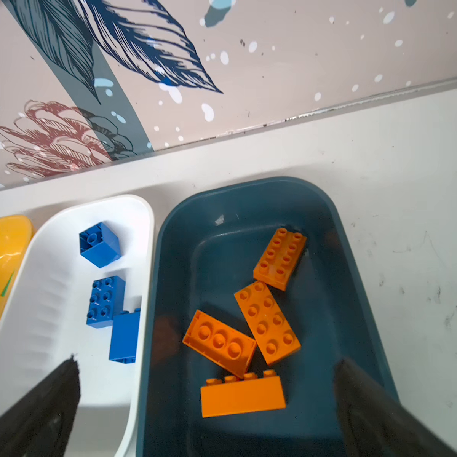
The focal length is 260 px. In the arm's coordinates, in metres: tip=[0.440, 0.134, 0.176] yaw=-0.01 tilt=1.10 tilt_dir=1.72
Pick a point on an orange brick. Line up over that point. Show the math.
Orange brick: at (275, 267)
Spot straight below the gripper: (255, 393)
Offset right in the image ≈ 0.030 m
Offset up in the image ≈ 0.095 m
Image right, in the arm's axes = (cos(yaw), sin(yaw)) = (cos(-0.01), sin(-0.01)) = (1.000, -0.010)
Image up, in the arm's axes = (-sin(yaw), cos(yaw)) = (0.010, 1.000)
Move = offset right × image right + offset up × image up = 0.030 × (1.000, -0.010) + 0.095 × (0.010, 1.000) = (0.031, 0.095) m
Target = tip + move = (0.440, 0.134) + (0.031, 0.095) = (0.471, 0.229) m
Distance to move = √(0.031² + 0.095²) = 0.100 m
Lined up before the move (within 0.02 m)? 0.100 ≥ 0.02, so no
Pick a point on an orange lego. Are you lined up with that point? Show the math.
Orange lego: at (272, 332)
Spot straight below the gripper: (255, 393)
Offset right in the image ≈ 0.020 m
Offset up in the image ≈ 0.042 m
Image right, in the arm's axes = (cos(yaw), sin(yaw)) = (cos(-0.01), sin(-0.01)) = (1.000, -0.010)
Image up, in the arm's axes = (-sin(yaw), cos(yaw)) = (0.010, 1.000)
Move = offset right × image right + offset up × image up = 0.020 × (1.000, -0.010) + 0.042 × (0.010, 1.000) = (0.020, 0.042) m
Target = tip + move = (0.440, 0.134) + (0.020, 0.042) = (0.460, 0.176) m
Distance to move = √(0.020² + 0.042²) = 0.047 m
Lined up (within 0.02 m)? 0.047 ≥ 0.02, so no
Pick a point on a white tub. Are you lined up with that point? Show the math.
White tub: at (44, 332)
Spot straight below the gripper: (255, 393)
Offset right in the image ≈ -0.235 m
Offset up in the image ≈ 0.063 m
Image right, in the arm's axes = (cos(yaw), sin(yaw)) = (cos(-0.01), sin(-0.01)) = (1.000, -0.010)
Image up, in the arm's axes = (-sin(yaw), cos(yaw)) = (0.010, 1.000)
Move = offset right × image right + offset up × image up = -0.235 × (1.000, -0.010) + 0.063 × (0.010, 1.000) = (-0.234, 0.065) m
Target = tip + move = (0.440, 0.134) + (-0.234, 0.065) = (0.206, 0.199) m
Distance to move = √((-0.234)² + 0.065²) = 0.243 m
Lined up (within 0.02 m)? 0.243 ≥ 0.02, so no
